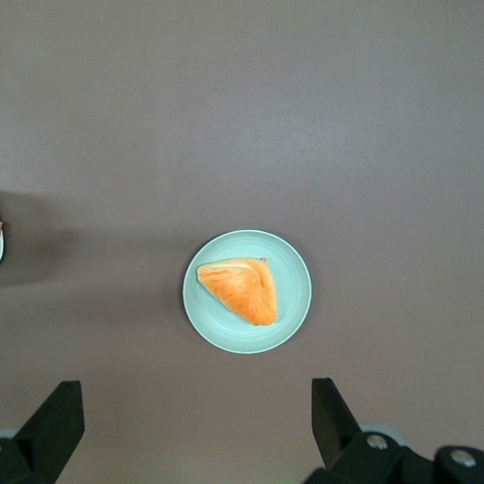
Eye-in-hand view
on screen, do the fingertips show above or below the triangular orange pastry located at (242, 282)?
below
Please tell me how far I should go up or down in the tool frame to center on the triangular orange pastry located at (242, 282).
down by 2.4 in
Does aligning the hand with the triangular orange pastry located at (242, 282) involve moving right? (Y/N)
Y
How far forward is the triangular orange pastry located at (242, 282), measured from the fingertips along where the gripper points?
~16.7 in
